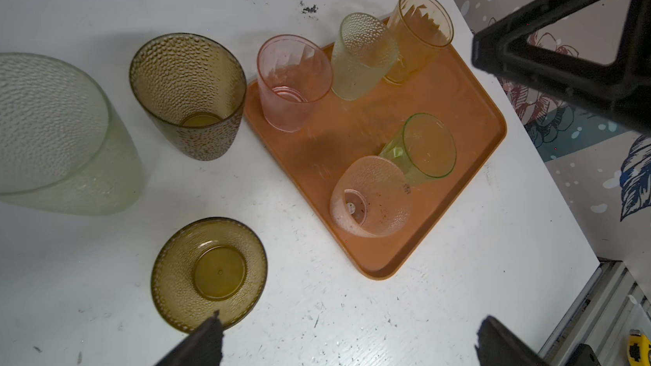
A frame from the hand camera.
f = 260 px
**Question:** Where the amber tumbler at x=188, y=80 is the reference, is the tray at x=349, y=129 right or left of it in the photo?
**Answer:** right

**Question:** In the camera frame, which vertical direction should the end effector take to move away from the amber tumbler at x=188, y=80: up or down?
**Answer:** down

